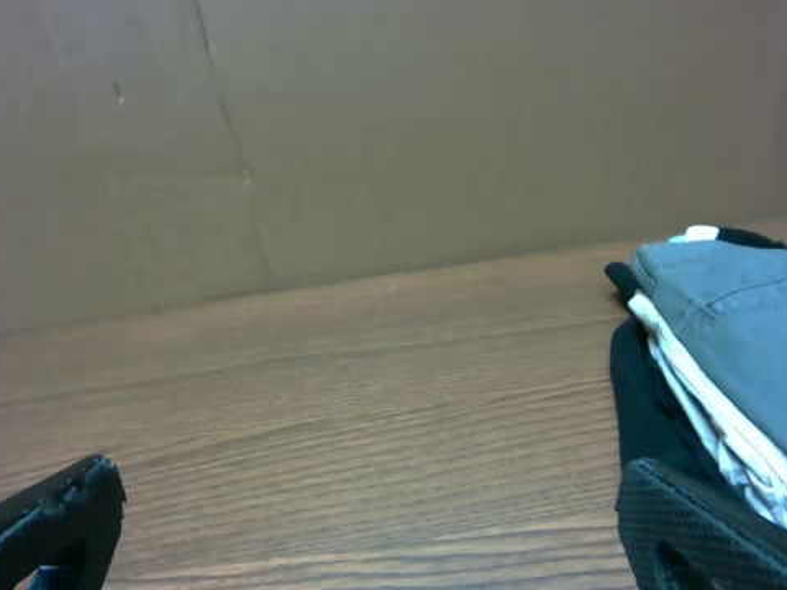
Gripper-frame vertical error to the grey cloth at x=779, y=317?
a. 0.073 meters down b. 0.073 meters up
a.

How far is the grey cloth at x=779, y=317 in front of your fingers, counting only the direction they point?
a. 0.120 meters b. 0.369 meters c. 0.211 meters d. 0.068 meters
c.

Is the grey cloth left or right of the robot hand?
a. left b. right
b.

